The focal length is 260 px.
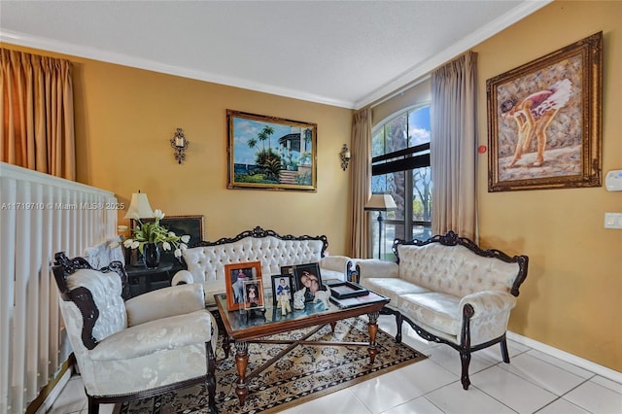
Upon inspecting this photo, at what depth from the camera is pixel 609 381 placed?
1986mm

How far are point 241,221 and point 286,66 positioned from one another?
7.76ft

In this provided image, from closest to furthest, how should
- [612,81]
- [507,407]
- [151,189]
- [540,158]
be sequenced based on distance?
[507,407], [612,81], [540,158], [151,189]

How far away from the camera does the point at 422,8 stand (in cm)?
251

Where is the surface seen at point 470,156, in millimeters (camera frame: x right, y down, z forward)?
(1839, -576, 2967)

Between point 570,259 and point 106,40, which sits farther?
point 106,40

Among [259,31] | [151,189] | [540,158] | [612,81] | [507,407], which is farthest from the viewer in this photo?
[151,189]

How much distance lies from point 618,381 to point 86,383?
3.67 m

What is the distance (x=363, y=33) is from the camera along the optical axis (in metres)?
2.89

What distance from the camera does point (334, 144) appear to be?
4855 mm

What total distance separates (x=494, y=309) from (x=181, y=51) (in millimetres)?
4315

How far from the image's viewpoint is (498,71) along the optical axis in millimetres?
2793

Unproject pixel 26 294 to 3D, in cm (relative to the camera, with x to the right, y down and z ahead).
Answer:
(-163, 51, 148)

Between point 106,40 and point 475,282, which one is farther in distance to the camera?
point 106,40

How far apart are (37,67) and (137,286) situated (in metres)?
2.82

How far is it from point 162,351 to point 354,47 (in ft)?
11.6

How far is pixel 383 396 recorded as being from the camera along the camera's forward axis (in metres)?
1.85

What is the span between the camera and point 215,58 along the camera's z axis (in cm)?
341

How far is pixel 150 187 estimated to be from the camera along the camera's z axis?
3.56 metres

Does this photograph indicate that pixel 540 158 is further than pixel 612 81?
Yes

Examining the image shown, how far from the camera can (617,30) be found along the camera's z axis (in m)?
2.02

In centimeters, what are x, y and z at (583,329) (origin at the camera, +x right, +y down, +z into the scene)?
(231, 104, 219)

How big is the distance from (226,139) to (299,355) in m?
3.11
